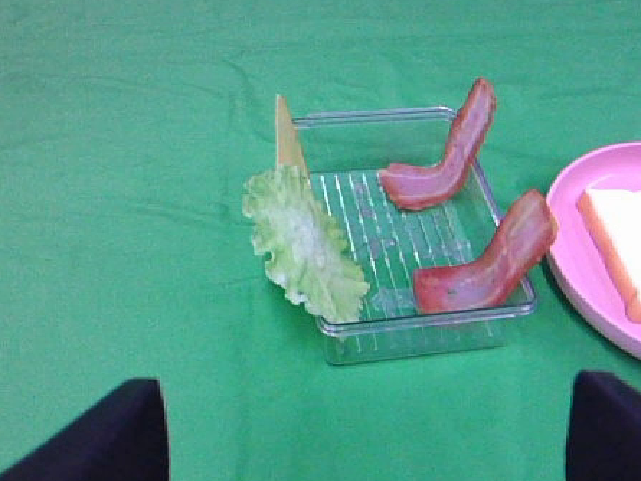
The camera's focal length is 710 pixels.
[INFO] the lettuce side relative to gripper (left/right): Left
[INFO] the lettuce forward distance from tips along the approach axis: 29.5 cm
